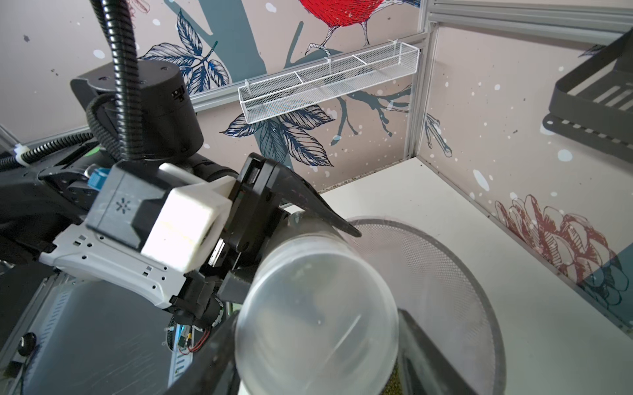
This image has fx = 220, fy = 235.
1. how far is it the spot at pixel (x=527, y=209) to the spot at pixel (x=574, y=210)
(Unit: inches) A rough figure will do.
3 in.
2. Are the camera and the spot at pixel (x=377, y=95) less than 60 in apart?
Yes.
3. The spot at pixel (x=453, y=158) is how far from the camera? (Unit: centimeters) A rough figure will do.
71 cm.
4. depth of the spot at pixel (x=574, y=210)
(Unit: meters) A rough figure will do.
0.45 m.
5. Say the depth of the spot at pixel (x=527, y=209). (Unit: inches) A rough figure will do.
21 in.
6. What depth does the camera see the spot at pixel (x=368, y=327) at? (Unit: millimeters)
84 mm.
